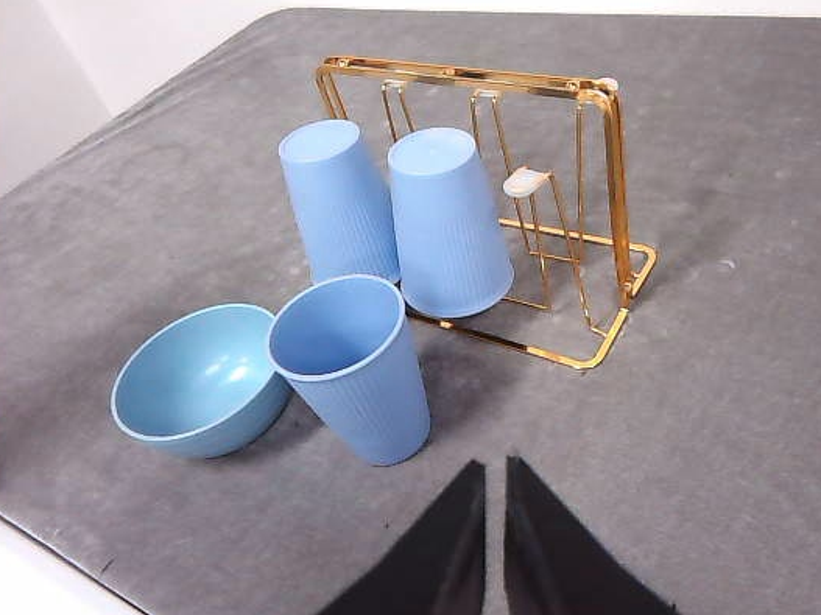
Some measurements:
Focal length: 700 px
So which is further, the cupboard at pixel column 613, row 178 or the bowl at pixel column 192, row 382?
The bowl.
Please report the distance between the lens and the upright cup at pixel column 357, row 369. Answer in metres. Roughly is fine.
0.37 m.
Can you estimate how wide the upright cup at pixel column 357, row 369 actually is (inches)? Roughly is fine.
3 in.
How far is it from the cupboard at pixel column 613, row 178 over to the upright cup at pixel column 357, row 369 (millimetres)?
192 mm.
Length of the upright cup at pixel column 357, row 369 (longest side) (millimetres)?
121 mm.
